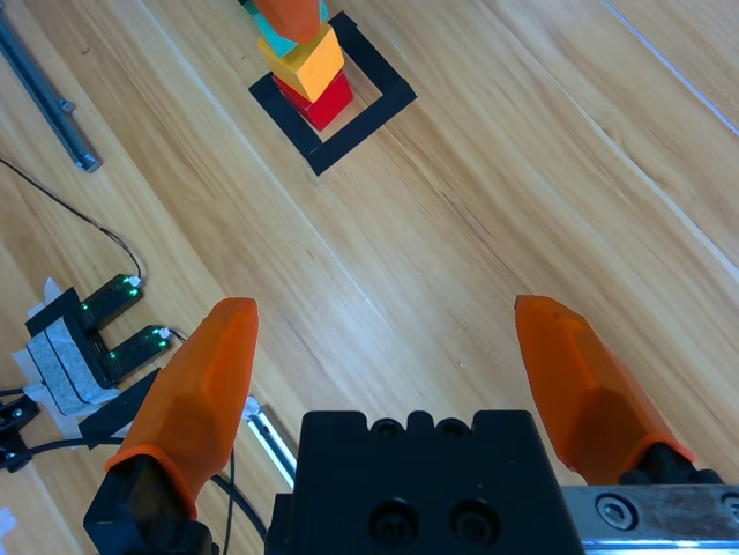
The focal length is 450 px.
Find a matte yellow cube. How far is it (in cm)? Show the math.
Position in the image: (312, 66)
Opposite edges: (274, 72), (342, 57)
Apparent size = √((342 - 274)² + (72 - 57)²) = 70 px
True size ≈ 4.8 cm
Depth = focal length · true size / apparent size = 450 · 4.8 / 70 = 30.9 cm
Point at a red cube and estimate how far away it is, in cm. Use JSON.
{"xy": [319, 112], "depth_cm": 34.9}
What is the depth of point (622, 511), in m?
0.074
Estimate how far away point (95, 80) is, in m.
0.408
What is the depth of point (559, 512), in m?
0.066
